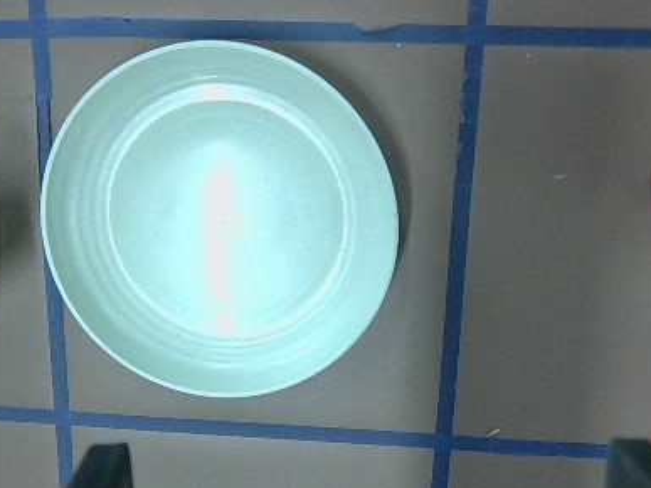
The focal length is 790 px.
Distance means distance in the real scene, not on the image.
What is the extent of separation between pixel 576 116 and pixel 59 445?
14.49 inches

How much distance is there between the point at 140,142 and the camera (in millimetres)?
436

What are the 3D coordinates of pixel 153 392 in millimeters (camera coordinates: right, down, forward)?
(-106, 92, 481)

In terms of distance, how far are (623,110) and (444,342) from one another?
160mm

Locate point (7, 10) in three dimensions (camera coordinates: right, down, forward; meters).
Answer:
(-0.176, -0.129, 0.435)

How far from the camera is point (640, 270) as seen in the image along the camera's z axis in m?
0.442

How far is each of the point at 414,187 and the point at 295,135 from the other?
72 mm

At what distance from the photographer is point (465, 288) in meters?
0.452

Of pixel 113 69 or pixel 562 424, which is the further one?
pixel 562 424

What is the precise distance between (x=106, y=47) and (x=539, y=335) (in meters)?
0.293

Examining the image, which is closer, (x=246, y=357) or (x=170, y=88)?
(x=170, y=88)

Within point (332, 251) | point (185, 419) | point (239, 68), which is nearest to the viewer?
point (239, 68)

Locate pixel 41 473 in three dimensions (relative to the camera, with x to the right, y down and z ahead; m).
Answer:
(-0.184, 0.149, 0.501)

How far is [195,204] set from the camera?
444 millimetres

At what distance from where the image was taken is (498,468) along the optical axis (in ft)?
1.562

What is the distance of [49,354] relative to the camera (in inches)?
18.92

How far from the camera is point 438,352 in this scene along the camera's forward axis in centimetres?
46.1

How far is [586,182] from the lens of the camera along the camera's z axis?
0.433 meters

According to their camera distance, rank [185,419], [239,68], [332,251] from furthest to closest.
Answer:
[185,419], [332,251], [239,68]

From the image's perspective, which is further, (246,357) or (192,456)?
(192,456)

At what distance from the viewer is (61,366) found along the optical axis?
482 mm

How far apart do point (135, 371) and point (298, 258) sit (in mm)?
115
